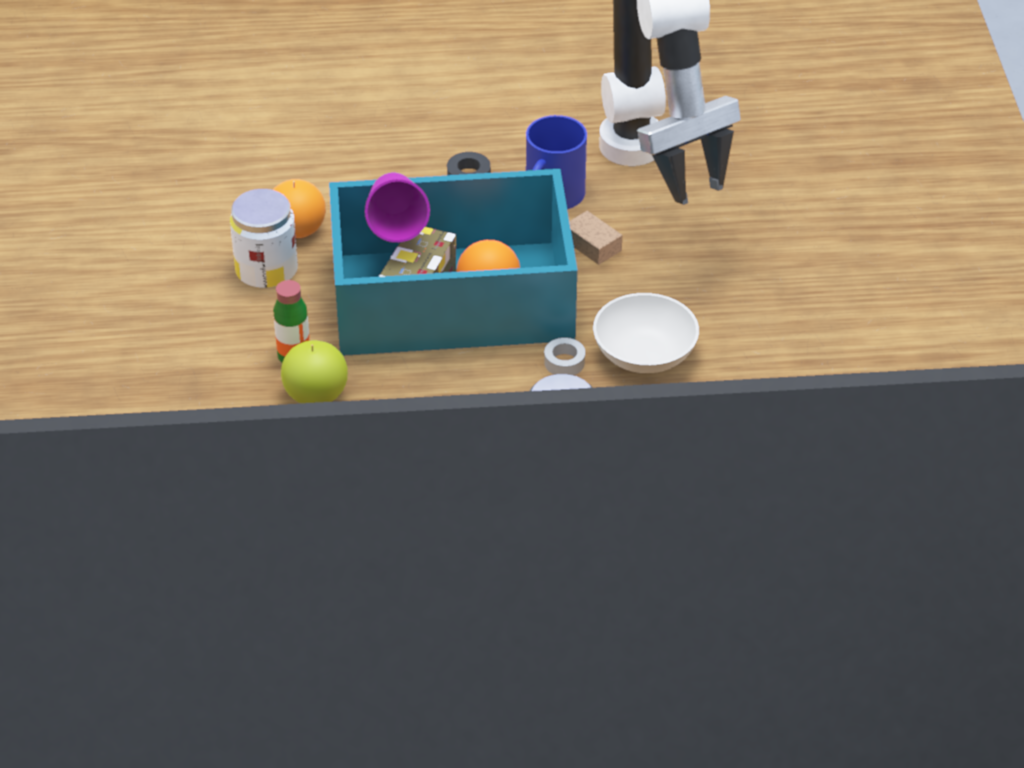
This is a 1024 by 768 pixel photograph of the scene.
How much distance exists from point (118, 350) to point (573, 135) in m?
0.681

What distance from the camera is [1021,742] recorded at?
2.921 metres

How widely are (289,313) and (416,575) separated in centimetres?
45.4

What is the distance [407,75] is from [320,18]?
7.64 inches

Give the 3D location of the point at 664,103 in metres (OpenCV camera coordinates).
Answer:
(0.207, -0.381, 3.200)

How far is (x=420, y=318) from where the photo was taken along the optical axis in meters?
2.949

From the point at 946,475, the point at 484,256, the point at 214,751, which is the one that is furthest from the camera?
the point at 484,256

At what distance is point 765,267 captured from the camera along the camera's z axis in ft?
10.183

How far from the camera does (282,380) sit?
113.92 inches

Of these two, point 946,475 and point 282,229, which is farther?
point 282,229

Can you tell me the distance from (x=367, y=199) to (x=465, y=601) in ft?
1.887

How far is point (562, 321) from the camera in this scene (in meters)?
2.976

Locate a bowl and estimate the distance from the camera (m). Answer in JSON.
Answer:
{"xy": [646, 332], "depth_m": 3.007}

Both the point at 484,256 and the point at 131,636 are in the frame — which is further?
the point at 484,256

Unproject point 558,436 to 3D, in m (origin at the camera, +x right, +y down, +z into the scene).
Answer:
(0.049, 0.055, 2.478)

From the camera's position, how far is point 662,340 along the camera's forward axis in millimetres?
2996

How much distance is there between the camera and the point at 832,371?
2962mm

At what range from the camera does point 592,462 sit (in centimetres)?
251.0
